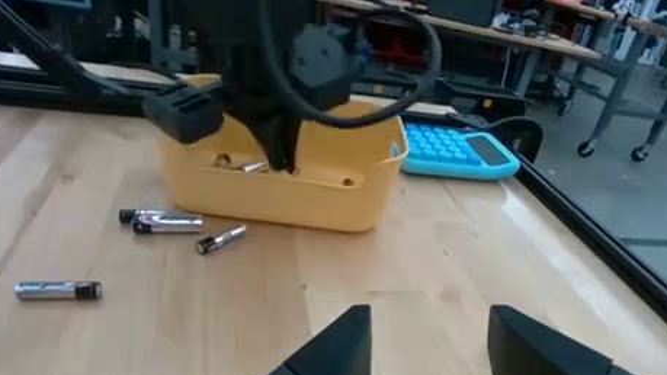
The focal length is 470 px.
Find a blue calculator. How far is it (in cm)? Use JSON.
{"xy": [454, 153], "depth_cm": 56.4}
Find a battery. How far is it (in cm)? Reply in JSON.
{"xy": [28, 289], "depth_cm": 28.1}
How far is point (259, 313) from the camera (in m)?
0.311
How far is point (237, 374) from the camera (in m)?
0.266
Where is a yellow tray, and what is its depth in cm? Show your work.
Position in the image: (332, 196)
Edge pixels: (164, 171), (396, 175)
Size in pixels = sqrt((396 - 164)^2 + (175 - 171)^2) = 232 px
Actual size: about 18.2 cm
Depth = focal length * actual size / size in pixels = 470 * 18.2 / 232 = 36.9 cm
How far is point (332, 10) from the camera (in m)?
3.045
